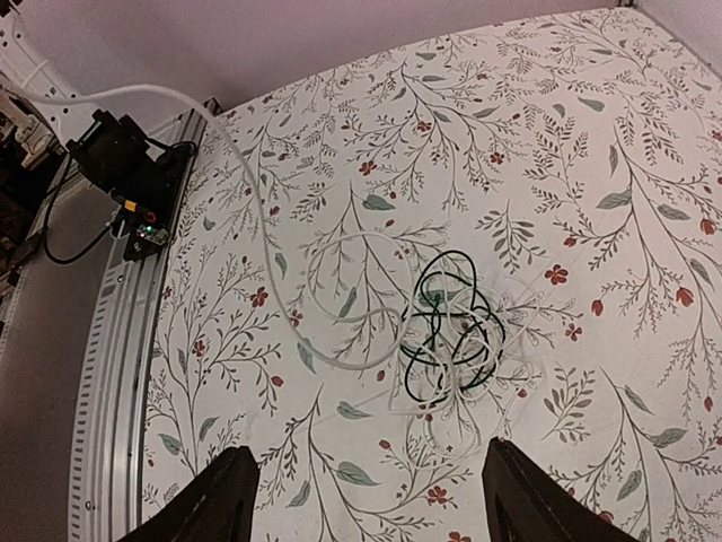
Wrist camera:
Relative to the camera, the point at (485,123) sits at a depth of 35 centimetres.
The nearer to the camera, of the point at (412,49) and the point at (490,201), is the point at (490,201).
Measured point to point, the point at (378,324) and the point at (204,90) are 54 centimetres apart.
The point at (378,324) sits 29 centimetres from the camera.
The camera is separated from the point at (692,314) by 20 centimetres.
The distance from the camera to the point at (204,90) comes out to 58 centimetres.
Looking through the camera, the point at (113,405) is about 33 centimetres away.
